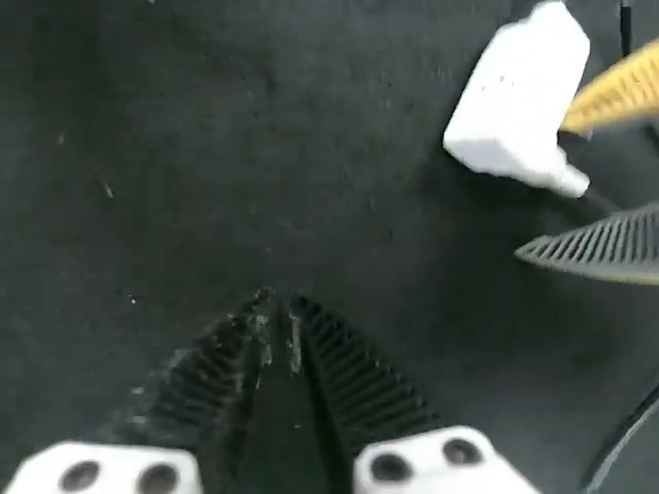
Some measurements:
Report the depth value at the point at (x=442, y=148). (in centimeters) Round it. -> 16 cm
i need the depth for the point at (x=602, y=257)
(in centimeters) Round it. -> 15 cm
Which one is more in the foreground, the point at (x=65, y=175) or the point at (x=286, y=368)? -> The point at (x=65, y=175)
